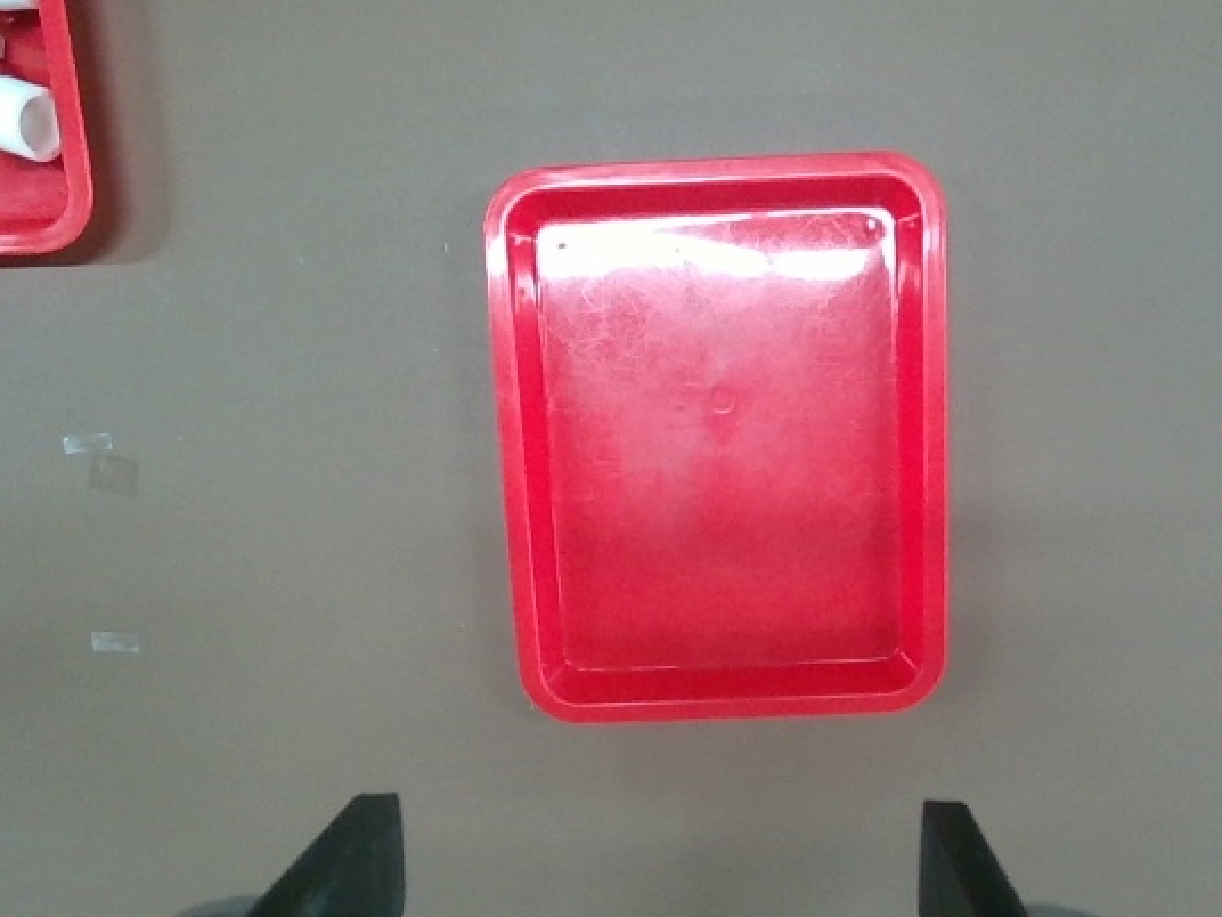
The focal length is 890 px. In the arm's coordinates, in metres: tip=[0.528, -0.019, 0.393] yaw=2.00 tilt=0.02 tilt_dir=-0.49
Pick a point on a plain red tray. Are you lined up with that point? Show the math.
Plain red tray: pixel (719, 329)
Going straight down, the gripper lands at: (717, 511)
Offset right in the image ≈ 0.003 m
Offset up in the image ≈ 0.113 m
Image right, in the arm's axes = (cos(yaw), sin(yaw)) = (cos(2.00), sin(2.00)) = (-0.416, 0.909)
Image up, in the arm's axes = (-sin(yaw), cos(yaw)) = (-0.909, -0.416)
Move = offset right * image right + offset up * image up = 0.003 * (-0.416, 0.909) + 0.113 * (-0.909, -0.416) = (-0.104, -0.044) m
New position = tip + move = (0.528, -0.019) + (-0.104, -0.044) = (0.424, -0.063) m
Length of the move = sqrt((-0.104)^2 + (-0.044)^2) = 0.113 m
Lined up (within 0.02 m)? 0.113 >= 0.02, so no
